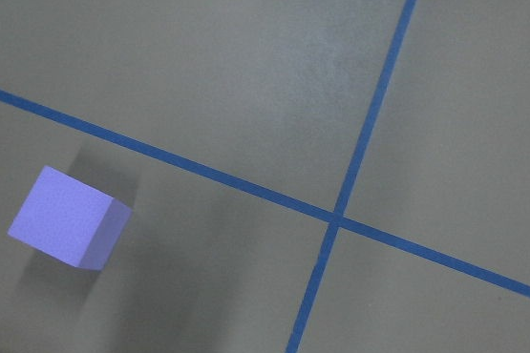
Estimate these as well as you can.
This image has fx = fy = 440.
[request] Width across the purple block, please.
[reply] ~3.1 in
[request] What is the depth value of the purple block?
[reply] ~13.4 in
